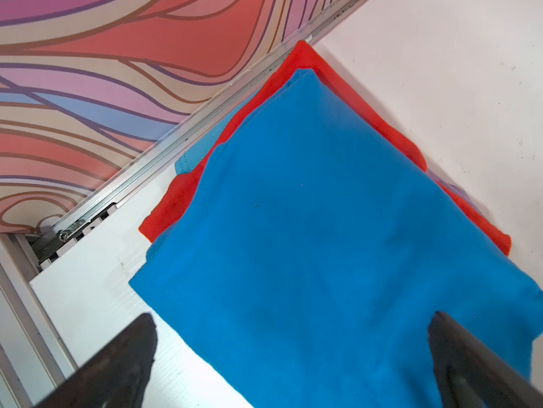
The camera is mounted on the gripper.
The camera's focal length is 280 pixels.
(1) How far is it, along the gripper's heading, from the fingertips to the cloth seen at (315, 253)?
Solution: 8.4 cm.
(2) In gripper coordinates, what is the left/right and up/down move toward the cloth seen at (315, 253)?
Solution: Right by 1.8 cm; down by 4.1 cm.
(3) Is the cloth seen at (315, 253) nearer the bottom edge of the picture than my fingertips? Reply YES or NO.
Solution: NO.
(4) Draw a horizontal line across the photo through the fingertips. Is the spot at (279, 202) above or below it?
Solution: Above.
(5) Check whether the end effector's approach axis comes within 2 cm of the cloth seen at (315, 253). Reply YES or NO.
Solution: NO
